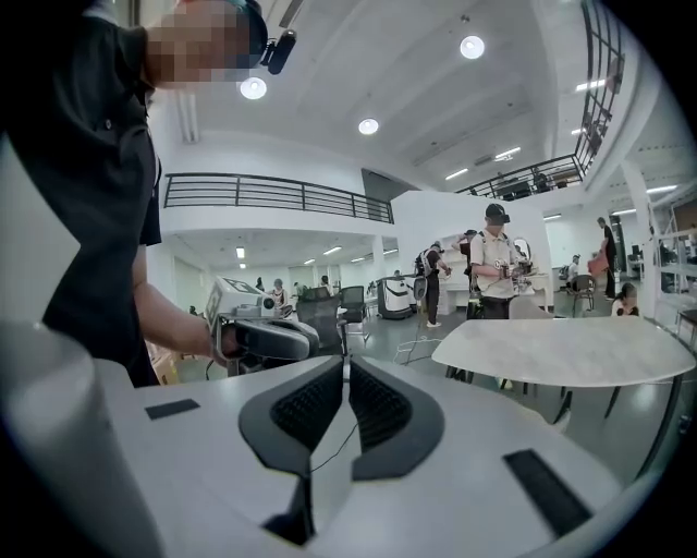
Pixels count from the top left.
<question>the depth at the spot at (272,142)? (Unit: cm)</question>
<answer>331.8</answer>
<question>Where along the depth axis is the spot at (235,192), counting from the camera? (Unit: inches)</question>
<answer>112.7</answer>
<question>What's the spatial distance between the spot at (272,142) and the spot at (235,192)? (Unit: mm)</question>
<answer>1796</answer>
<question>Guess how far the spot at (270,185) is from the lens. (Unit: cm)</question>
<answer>321.5</answer>
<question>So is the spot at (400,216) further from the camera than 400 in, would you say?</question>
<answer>no</answer>
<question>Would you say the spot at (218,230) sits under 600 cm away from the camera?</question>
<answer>yes</answer>
